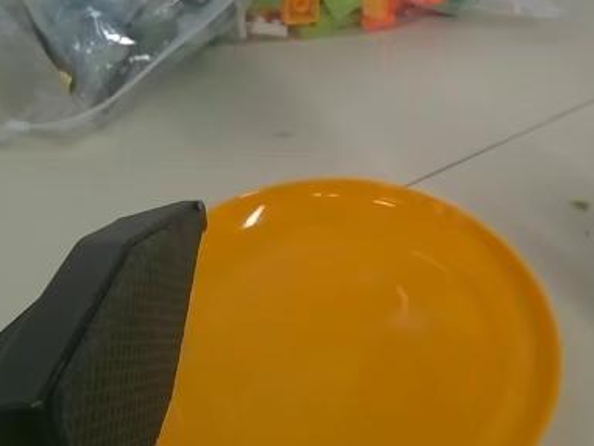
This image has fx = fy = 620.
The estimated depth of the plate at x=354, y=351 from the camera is 29.6 cm.
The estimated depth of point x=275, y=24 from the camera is 54.1 cm.
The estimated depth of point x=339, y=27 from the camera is 55.6 cm.
